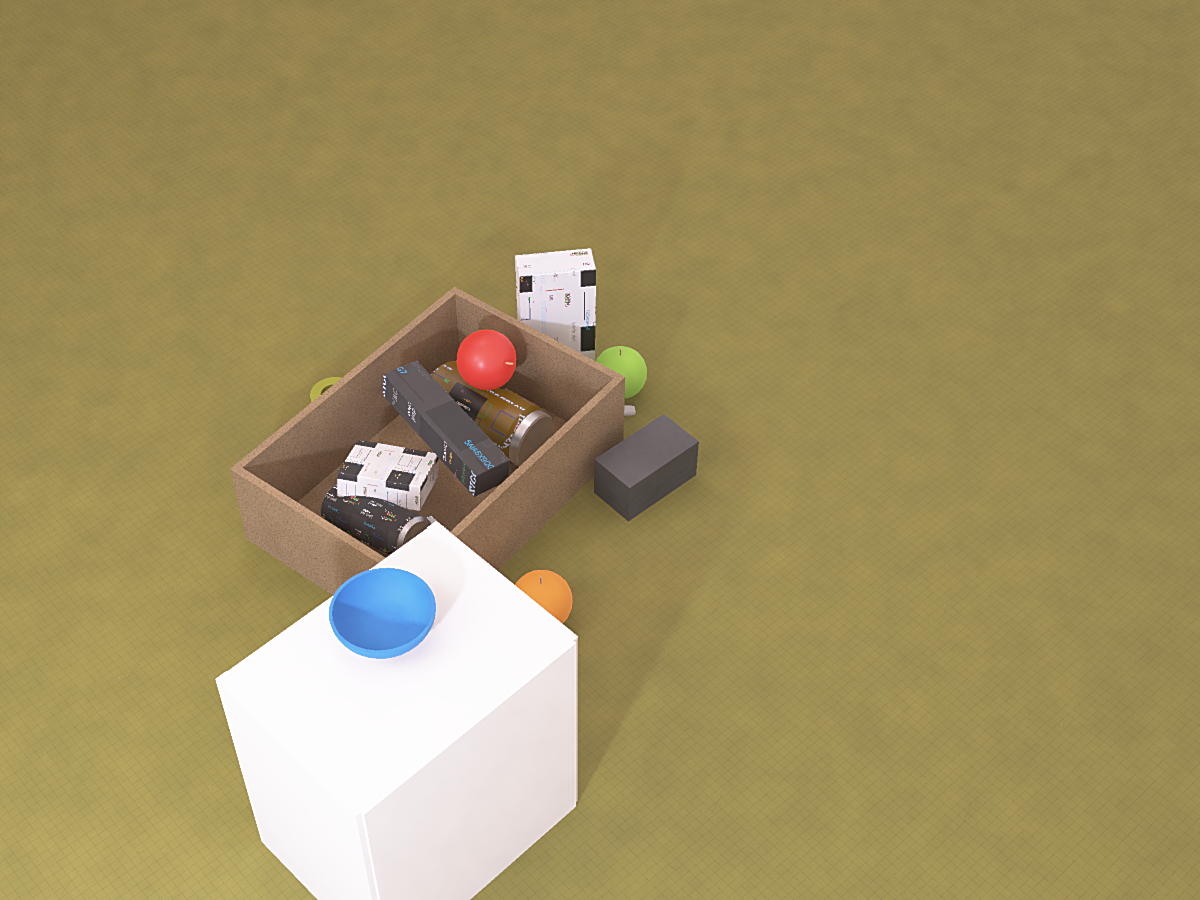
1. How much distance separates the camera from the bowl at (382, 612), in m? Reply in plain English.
It's about 1.44 m away.
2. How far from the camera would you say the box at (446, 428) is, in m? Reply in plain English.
The box at (446, 428) sits about 1.81 m away.
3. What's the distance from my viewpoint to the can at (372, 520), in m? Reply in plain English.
I'd estimate 1.76 m.
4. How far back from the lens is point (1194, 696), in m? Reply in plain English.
The camera is 1.72 m from point (1194, 696).
